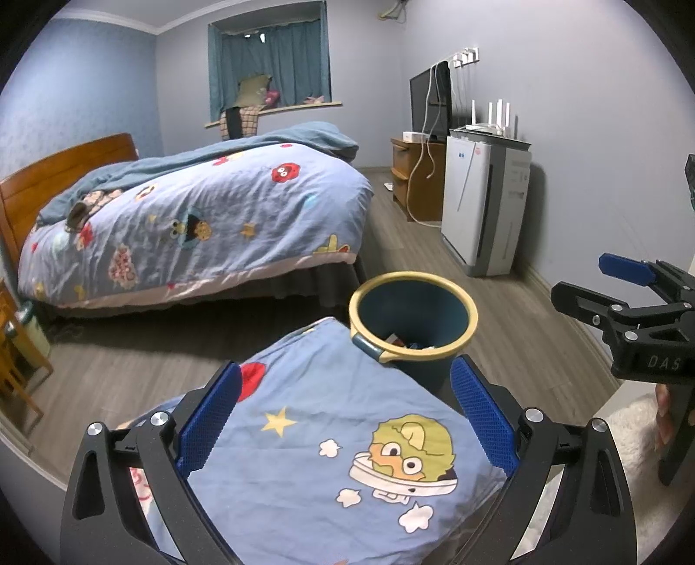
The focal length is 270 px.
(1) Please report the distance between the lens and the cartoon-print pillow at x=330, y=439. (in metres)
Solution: About 0.336 m.
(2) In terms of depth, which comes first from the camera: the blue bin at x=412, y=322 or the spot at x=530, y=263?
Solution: The blue bin at x=412, y=322.
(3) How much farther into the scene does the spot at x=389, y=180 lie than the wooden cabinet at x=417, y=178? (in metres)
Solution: About 1.140 m.
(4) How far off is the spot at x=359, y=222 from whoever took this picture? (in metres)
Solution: About 0.572 m.
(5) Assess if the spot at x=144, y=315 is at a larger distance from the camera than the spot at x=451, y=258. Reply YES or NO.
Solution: NO.
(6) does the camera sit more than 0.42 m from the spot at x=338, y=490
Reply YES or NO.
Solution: NO.
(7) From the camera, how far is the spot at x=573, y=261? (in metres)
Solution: About 0.706 m.
